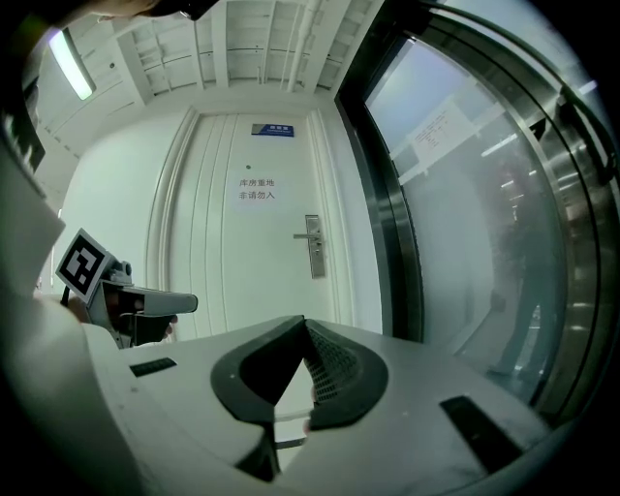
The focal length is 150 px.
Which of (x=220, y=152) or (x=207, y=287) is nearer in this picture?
(x=207, y=287)

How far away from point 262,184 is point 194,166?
436mm

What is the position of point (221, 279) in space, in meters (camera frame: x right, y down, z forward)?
(-0.412, 0.165, 0.612)

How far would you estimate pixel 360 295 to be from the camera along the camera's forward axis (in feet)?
2.392

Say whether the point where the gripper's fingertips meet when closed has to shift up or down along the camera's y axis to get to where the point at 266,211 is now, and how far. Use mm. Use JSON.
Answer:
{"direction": "up", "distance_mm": 220}

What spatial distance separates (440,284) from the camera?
54.2 cm

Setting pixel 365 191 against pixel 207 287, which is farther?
pixel 365 191

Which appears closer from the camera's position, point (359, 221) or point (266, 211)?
point (266, 211)

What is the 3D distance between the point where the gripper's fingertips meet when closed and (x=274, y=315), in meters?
0.632

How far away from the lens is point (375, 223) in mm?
806

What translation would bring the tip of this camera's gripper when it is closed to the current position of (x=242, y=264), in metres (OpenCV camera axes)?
(-0.308, 0.045, 0.543)

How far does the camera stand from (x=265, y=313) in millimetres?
639

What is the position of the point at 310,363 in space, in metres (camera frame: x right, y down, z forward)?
(0.001, 0.087, 0.089)

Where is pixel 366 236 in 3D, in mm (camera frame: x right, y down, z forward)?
(330, -42, 809)

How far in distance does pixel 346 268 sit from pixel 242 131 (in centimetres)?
106.5

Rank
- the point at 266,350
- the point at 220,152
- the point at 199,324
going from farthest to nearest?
the point at 220,152
the point at 199,324
the point at 266,350

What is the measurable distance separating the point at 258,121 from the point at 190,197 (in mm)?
684

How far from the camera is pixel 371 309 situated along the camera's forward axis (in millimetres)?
737

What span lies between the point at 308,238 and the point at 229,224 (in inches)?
16.01

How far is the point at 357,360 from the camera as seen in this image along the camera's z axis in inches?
2.01

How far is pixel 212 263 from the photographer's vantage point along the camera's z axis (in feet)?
2.010

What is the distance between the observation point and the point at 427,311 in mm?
595

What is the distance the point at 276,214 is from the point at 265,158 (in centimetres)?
36.7

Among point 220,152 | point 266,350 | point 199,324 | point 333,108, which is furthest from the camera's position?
point 333,108

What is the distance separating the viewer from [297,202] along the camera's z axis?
0.774 m

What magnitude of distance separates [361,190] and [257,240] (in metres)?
0.693

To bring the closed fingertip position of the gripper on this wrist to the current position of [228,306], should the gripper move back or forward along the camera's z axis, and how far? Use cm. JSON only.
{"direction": "forward", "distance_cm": 49.2}
